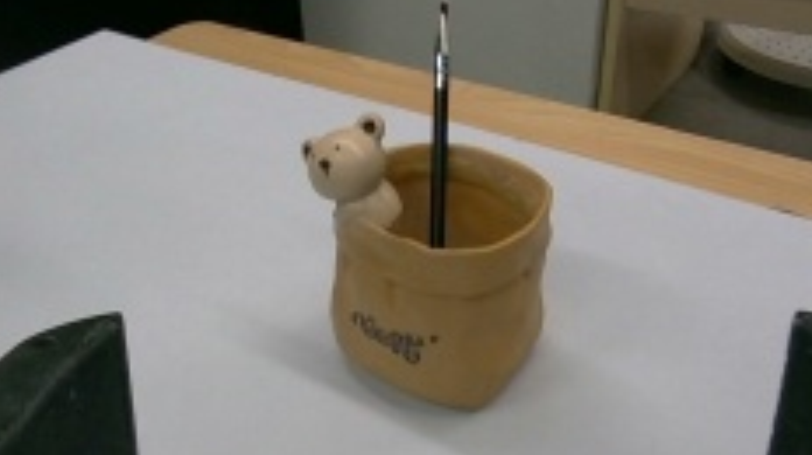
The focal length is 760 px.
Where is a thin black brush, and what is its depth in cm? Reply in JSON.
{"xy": [439, 120], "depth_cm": 29.2}
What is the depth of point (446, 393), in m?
0.28
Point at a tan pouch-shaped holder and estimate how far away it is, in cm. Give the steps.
Position in the image: (442, 295)
Edges: (339, 262), (540, 286)
Span in the image = √((540 - 339)² + (286 - 262)²) = 202 px
Real span ≈ 7.3 cm
Distance from the camera = focal length · real span / span in the image = 760 · 7.3 / 202 = 27.5 cm
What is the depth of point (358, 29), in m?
1.72
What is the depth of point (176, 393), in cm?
31.0
